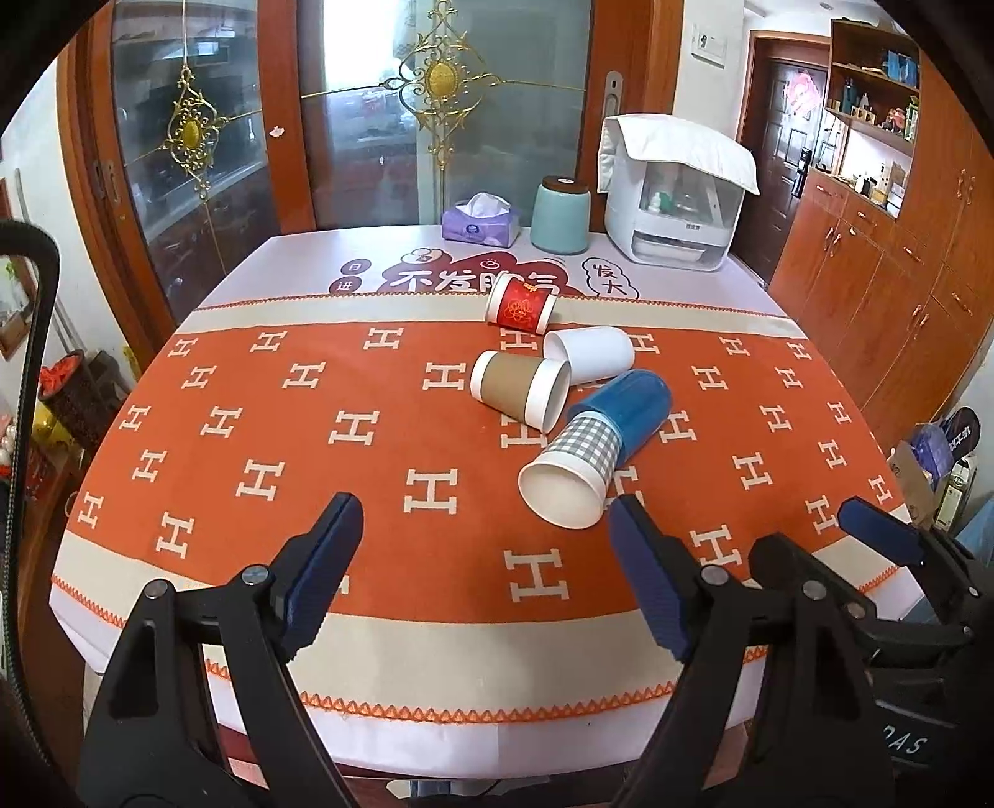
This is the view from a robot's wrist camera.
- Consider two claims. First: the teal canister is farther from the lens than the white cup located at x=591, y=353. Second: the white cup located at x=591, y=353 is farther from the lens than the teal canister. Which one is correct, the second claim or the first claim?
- The first claim
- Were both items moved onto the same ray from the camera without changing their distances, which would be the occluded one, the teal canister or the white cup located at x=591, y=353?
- The teal canister
